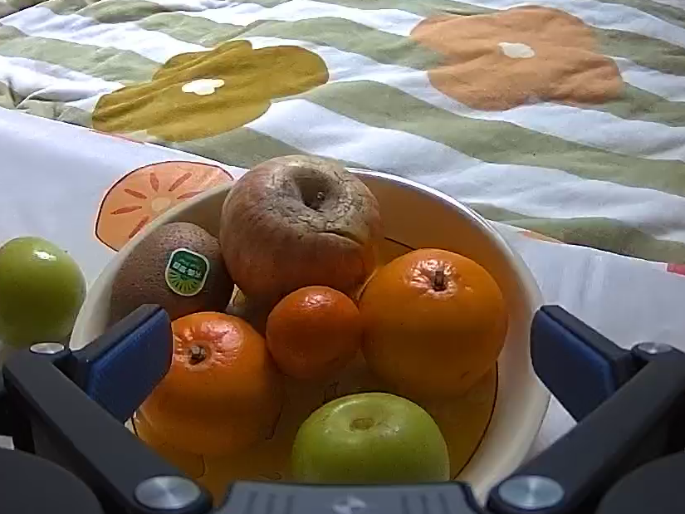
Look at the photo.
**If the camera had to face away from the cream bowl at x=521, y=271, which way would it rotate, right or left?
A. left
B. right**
A. left

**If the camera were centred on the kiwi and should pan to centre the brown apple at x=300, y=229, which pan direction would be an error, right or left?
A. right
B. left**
B. left

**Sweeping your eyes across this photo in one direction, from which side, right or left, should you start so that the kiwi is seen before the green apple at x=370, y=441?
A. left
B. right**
A. left

